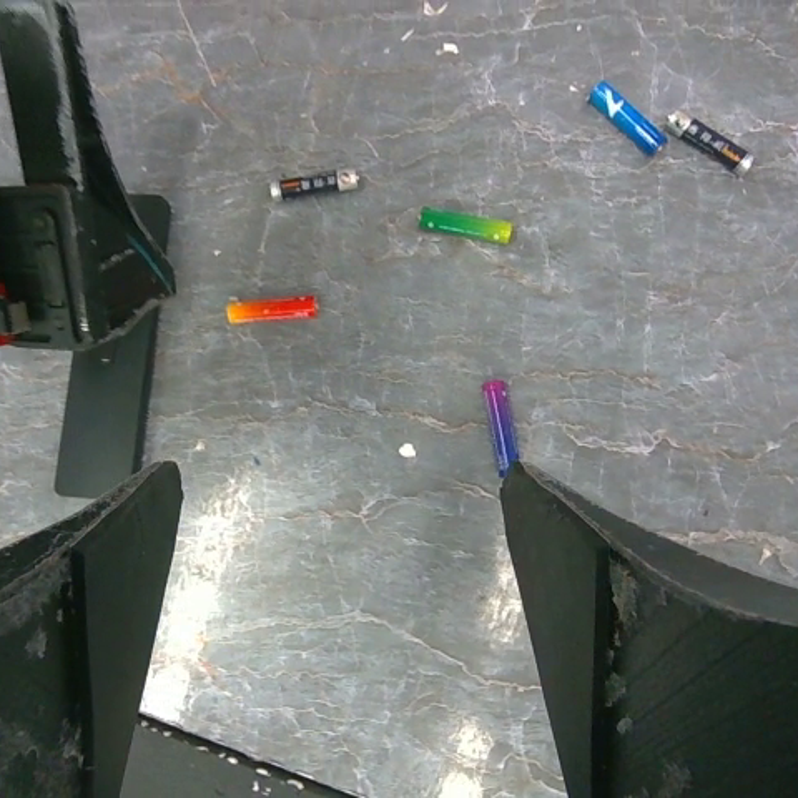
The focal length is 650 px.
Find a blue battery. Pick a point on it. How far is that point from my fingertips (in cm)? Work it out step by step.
Where the fingertips would meet: at (338, 479), depth ~ 14.9 cm
Blue battery: at (625, 117), depth ~ 29.9 cm
Ahead = object depth - fingertip depth = 29.9 - 14.9 = 15.0 cm
Right of the fingertips ~ 13.1 cm
Down from the fingertips ~ -14.9 cm
Distance = sqrt(ahead**2 + right**2 + down**2) = sqrt(15.0**2 + 13.1**2 + (-14.9)**2) = 24.9 cm
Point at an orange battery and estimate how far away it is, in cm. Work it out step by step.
Location: (290, 308)
Edge pixels: (228, 314), (316, 306)
Span in the image = sqrt((316 - 228)**2 + (314 - 306)**2) = 88 px
Real span ~ 4.2 cm
Depth = focal length * real span / span in the image = 650 * 4.2 / 88 = 31.0 cm
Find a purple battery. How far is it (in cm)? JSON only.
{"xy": [496, 394], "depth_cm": 28.8}
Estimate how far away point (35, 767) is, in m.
0.081
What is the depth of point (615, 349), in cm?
29.2
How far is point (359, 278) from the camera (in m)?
0.312
